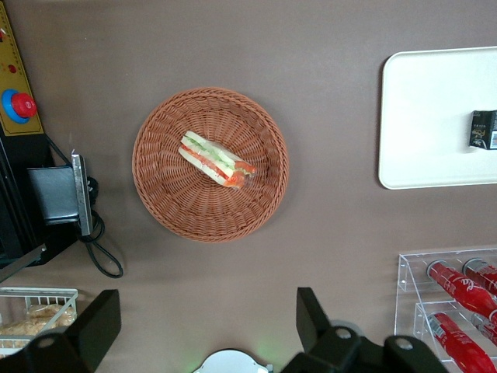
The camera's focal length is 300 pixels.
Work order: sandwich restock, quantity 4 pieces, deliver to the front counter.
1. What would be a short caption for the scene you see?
Sandwich in a wicker basket
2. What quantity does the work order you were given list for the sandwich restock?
The work order lists a quantity of 4 pieces.
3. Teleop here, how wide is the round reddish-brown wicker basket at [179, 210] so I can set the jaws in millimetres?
292
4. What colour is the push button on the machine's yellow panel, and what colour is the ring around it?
Red with a blue ring
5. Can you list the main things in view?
I can see a sandwich in a round wicker basket, a white tray with a small dark box, red bottles in a clear bin, a white wire basket and a machine with a push button.
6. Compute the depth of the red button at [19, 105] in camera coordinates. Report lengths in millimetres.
518
